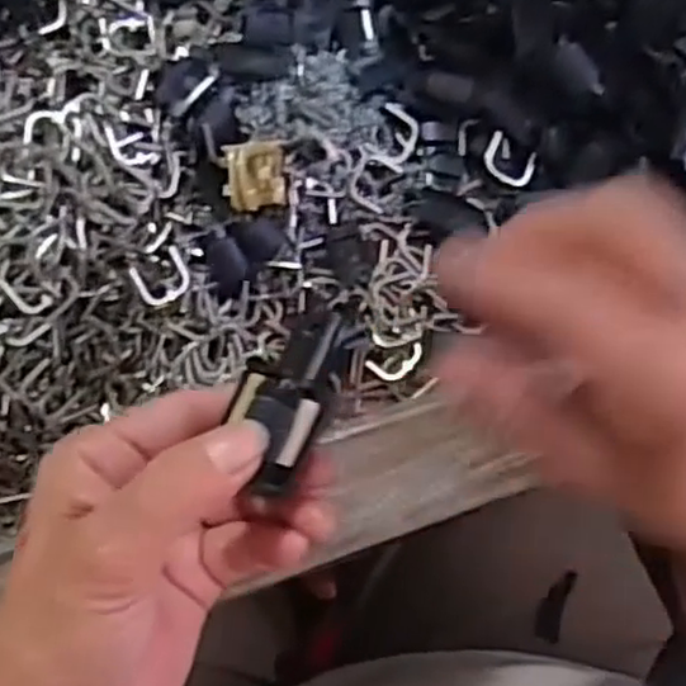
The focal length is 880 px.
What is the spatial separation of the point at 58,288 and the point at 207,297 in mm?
52

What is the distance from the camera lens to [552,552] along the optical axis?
425 millimetres

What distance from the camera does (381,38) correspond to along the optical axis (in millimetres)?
326

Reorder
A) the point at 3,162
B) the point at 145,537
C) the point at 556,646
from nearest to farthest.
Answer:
the point at 145,537 → the point at 3,162 → the point at 556,646

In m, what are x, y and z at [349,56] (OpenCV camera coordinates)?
(0.002, -0.101, 0.320)

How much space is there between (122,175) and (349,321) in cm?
9.5

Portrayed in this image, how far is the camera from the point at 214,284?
1.034 ft

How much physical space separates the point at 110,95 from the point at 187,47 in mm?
34

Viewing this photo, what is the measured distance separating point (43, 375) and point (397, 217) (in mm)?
140

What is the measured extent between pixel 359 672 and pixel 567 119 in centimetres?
23.5

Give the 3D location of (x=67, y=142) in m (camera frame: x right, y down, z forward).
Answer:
(-0.092, -0.066, 0.291)

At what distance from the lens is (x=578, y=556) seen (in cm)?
41.9

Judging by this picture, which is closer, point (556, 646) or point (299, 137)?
point (299, 137)

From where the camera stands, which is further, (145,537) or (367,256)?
(367,256)

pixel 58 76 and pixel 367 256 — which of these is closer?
pixel 58 76

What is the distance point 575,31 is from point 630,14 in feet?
0.061

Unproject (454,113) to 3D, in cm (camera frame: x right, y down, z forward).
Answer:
(4.0, -8.3, 33.0)

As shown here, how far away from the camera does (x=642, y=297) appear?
0.209 meters

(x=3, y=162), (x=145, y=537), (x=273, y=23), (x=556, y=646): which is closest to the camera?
(x=145, y=537)

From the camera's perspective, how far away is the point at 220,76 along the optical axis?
31.0cm

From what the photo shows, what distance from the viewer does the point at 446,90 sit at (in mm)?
323

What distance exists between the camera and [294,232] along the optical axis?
1.061 feet

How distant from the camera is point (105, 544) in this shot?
0.208 m
